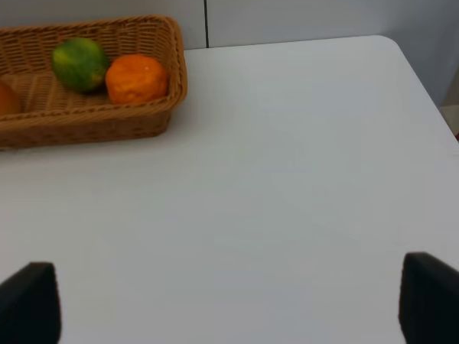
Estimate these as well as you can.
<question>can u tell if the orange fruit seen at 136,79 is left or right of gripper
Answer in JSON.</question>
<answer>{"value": "left"}</answer>
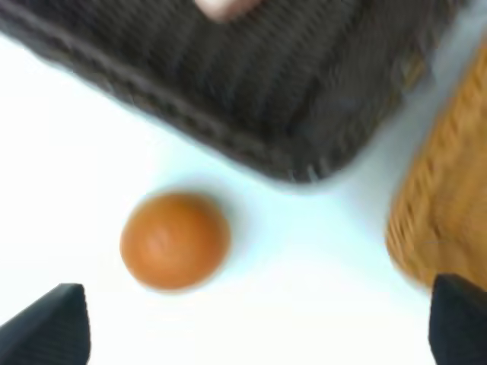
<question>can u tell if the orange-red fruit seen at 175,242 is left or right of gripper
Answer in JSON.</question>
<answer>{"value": "left"}</answer>
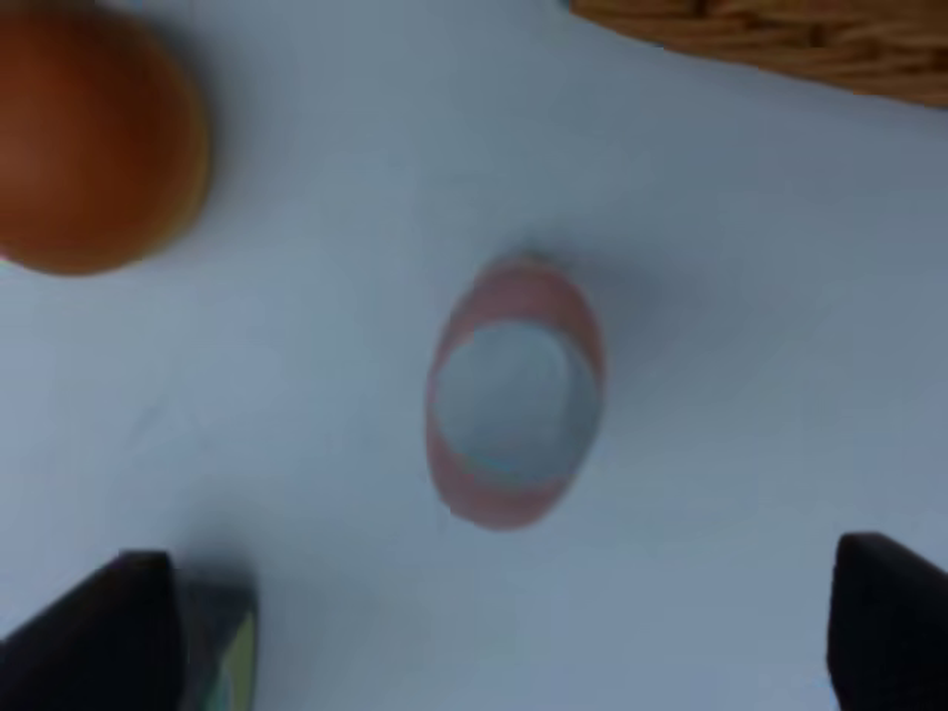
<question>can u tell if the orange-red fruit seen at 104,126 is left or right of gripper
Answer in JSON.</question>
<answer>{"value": "left"}</answer>
